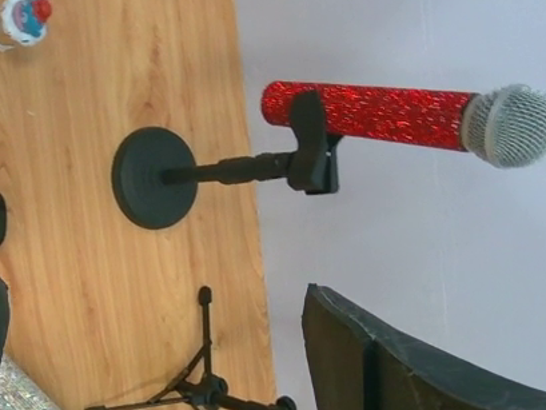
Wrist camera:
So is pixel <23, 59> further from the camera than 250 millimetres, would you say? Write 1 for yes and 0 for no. 1
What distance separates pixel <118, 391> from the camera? 577 millimetres.
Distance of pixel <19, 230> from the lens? 497 millimetres.
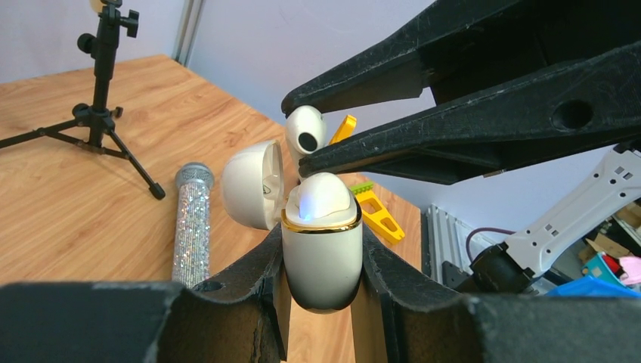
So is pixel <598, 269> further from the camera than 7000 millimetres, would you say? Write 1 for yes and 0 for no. 0
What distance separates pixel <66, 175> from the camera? 398 millimetres.
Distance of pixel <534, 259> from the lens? 461 millimetres.
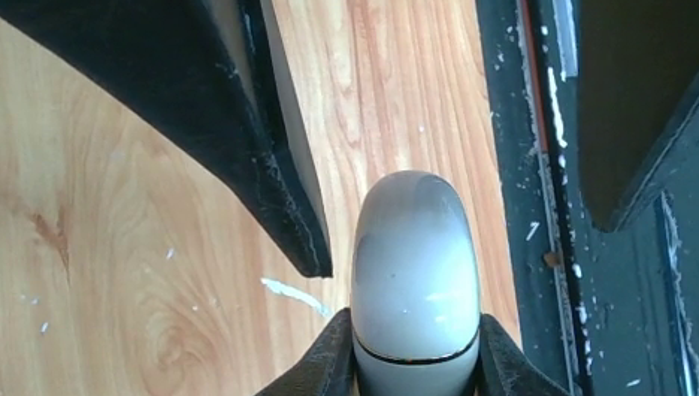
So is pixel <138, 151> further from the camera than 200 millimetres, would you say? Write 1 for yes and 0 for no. 1
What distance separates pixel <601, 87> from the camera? 109 millimetres.
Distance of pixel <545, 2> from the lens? 348 millimetres.
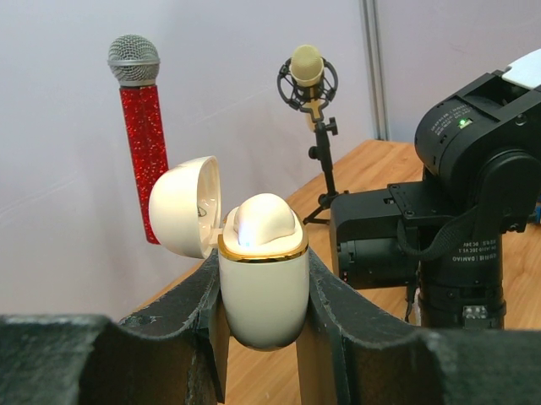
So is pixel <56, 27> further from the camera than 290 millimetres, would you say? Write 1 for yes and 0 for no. 1
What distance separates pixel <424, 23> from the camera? 799 millimetres.
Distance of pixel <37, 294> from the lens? 500 millimetres.
